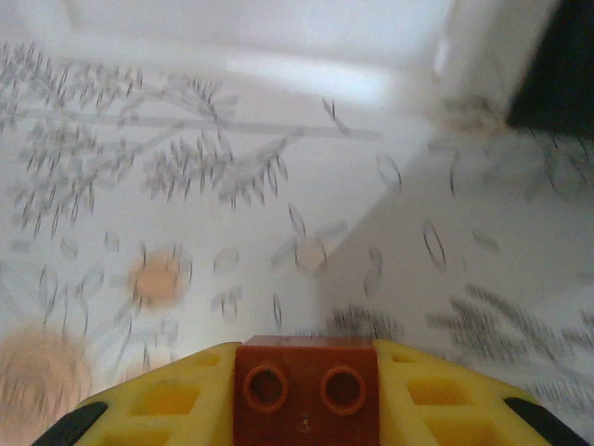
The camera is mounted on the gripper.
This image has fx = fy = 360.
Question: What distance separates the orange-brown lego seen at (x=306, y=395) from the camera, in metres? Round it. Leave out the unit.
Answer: 0.08

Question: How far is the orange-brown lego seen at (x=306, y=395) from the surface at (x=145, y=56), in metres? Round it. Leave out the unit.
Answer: 0.09

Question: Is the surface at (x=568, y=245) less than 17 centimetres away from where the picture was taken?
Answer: yes

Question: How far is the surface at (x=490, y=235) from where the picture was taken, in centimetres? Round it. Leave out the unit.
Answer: 10

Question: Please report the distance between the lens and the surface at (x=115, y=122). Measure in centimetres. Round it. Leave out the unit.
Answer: 12

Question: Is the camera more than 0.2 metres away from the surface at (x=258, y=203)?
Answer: no

